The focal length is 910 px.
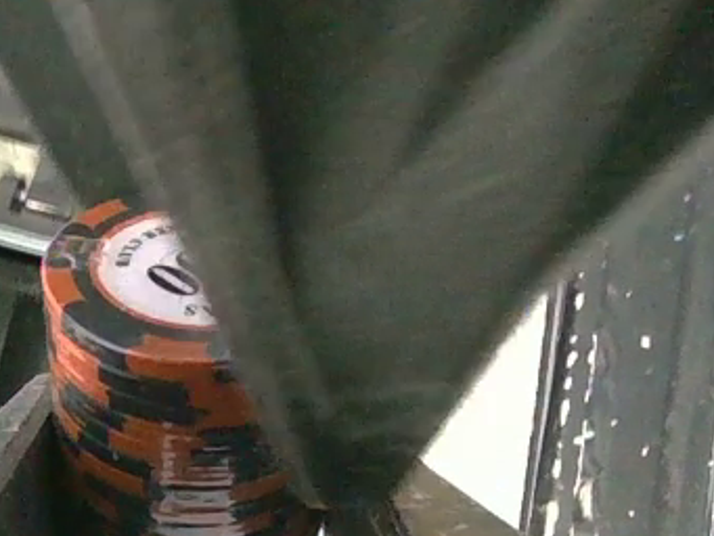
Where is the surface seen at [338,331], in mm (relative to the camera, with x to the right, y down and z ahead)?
(-2, 5, 70)

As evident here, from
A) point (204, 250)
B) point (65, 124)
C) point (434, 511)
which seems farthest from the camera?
point (65, 124)

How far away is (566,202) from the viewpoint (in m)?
0.071

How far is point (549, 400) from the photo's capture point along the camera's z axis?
1.168ft

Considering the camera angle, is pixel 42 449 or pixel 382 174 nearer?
pixel 382 174

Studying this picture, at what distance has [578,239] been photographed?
0.247 ft

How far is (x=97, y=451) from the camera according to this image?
0.108 metres

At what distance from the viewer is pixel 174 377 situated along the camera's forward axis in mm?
99

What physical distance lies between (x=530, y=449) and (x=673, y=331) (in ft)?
0.234

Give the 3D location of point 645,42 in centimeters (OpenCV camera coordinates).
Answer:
(2.0, -1.6, 6.6)

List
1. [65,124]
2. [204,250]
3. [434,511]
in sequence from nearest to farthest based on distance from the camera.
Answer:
[204,250] < [434,511] < [65,124]

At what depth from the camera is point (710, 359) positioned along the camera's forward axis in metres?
0.364

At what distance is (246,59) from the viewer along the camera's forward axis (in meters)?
0.052

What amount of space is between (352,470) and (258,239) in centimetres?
3.7

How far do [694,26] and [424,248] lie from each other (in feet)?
0.080

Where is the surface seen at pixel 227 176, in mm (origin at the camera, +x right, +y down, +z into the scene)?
(-8, -6, 56)

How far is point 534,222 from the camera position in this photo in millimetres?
71

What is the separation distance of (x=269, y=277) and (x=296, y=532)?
6.8 cm

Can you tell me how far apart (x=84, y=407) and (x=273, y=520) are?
0.029 metres

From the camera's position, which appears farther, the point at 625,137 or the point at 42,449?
the point at 42,449

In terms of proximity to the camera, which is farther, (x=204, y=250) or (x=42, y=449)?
(x=42, y=449)

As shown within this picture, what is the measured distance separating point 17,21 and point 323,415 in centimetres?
6.6

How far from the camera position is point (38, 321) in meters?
0.315
